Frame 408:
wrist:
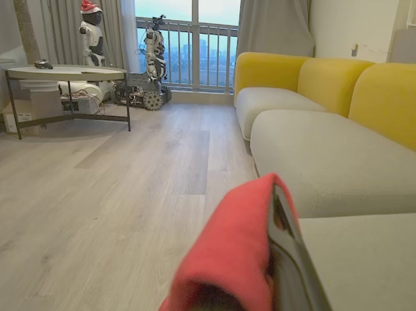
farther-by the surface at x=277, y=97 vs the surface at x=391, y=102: 2.7 feet
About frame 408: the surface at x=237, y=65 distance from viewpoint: 9.7 feet
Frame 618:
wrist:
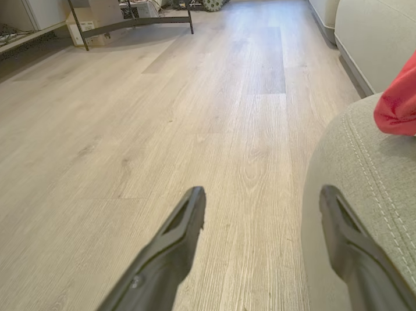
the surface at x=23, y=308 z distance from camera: 2.0 feet
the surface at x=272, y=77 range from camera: 4.3 feet
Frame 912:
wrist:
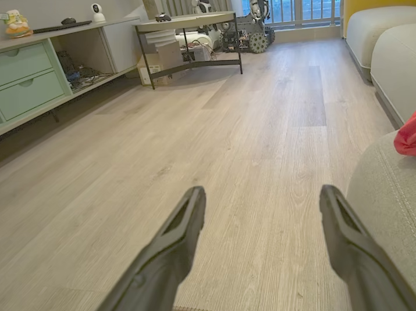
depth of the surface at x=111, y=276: 2.6 feet
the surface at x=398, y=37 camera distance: 3.8 feet
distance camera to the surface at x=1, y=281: 2.9 feet
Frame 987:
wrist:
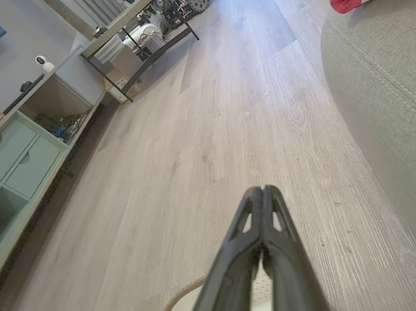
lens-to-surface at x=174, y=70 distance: 7.2 feet
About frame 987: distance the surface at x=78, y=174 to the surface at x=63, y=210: 1.0 feet
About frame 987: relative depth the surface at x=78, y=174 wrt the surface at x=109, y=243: 2.9 feet
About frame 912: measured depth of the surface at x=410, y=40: 3.4 feet
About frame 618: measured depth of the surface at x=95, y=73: 5.5 feet
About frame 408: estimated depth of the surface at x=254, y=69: 9.4 feet
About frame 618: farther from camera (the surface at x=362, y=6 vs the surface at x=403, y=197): the surface at x=362, y=6
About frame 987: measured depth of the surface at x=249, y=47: 5.1 feet
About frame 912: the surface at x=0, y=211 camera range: 4.0 feet
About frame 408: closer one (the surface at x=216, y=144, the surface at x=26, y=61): the surface at x=216, y=144
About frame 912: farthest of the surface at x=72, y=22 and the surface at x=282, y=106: the surface at x=72, y=22
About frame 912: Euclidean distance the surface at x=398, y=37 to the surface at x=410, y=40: 0.4 feet
